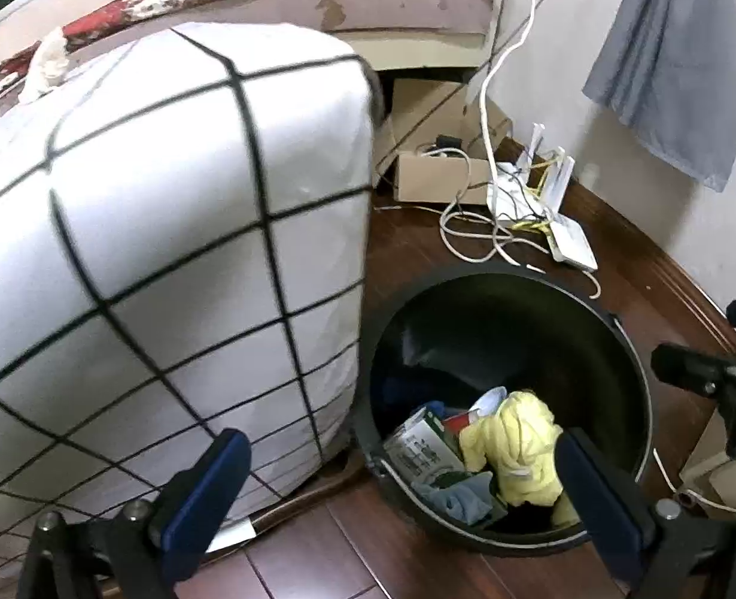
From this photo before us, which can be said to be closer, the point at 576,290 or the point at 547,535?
the point at 547,535

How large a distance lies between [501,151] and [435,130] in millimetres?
194

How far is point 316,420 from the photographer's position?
18.5 centimetres

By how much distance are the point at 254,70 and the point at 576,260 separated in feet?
2.290

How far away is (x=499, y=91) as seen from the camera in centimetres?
82.5

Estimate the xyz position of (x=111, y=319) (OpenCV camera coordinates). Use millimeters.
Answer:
(-63, 4, 74)

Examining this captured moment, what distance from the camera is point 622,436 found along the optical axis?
23.7 centimetres

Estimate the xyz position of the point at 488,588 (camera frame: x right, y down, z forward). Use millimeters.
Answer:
(133, 334, 310)

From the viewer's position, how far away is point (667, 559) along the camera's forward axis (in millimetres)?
38

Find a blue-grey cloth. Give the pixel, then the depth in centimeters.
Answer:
(461,495), 26.2 centimeters

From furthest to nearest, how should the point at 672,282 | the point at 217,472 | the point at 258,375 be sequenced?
1. the point at 672,282
2. the point at 258,375
3. the point at 217,472

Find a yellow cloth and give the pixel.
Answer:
(521, 450)

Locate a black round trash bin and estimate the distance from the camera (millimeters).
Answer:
(626, 350), 248 millimeters

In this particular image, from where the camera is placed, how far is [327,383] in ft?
0.541

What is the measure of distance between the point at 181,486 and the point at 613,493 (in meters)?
0.105

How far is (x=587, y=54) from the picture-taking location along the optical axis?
0.559 meters

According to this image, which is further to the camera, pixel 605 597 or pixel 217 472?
pixel 605 597

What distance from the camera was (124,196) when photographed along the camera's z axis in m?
0.062

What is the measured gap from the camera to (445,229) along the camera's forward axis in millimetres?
711

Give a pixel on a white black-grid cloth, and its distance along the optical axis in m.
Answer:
[141, 276], 0.073 m

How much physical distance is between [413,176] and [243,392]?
25.80 inches

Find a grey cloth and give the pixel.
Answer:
(686, 42)
